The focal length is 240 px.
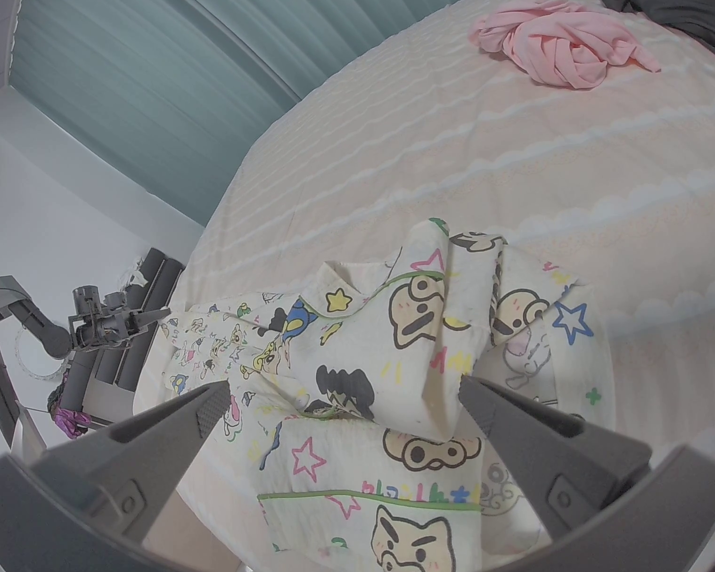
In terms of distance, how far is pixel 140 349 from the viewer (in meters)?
1.477

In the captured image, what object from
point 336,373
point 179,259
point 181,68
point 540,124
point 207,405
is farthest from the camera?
point 179,259

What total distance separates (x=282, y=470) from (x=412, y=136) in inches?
14.55

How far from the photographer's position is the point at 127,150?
1256 millimetres

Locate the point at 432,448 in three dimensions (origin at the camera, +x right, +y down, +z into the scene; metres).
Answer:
(0.038, 0.081, 0.109)

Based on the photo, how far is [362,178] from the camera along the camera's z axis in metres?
0.312

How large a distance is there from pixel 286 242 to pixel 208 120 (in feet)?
5.143

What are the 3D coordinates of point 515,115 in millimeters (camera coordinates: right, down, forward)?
(170, -171, 194)

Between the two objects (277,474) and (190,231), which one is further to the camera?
(190,231)

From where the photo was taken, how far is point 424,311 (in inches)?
4.34

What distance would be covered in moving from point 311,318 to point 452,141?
0.238 metres

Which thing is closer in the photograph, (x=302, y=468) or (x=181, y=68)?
(x=302, y=468)

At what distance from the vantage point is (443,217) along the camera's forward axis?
0.204 meters

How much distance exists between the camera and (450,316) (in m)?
0.110

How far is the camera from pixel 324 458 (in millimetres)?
129

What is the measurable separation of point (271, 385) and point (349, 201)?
0.235 m

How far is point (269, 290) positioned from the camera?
1.074ft

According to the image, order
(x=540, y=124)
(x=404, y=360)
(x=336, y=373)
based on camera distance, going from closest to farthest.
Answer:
(x=404, y=360)
(x=336, y=373)
(x=540, y=124)

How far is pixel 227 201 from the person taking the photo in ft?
2.728

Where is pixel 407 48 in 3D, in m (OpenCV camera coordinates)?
(0.155, -0.647, 0.487)

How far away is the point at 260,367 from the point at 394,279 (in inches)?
7.28

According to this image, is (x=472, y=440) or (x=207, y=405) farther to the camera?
(x=472, y=440)

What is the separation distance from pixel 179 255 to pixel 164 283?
29.9 centimetres
